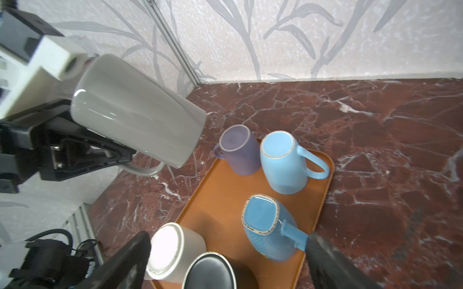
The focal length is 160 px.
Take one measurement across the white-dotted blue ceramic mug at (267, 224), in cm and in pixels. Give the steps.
Actual span ≈ 11.2 cm
Edge pixels: (247, 199), (292, 255)
Span in the image = sqrt((292 - 247)^2 + (255 - 199)^2) = 72 px
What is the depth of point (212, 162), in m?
0.48
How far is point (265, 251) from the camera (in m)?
0.23
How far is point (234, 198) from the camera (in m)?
0.37
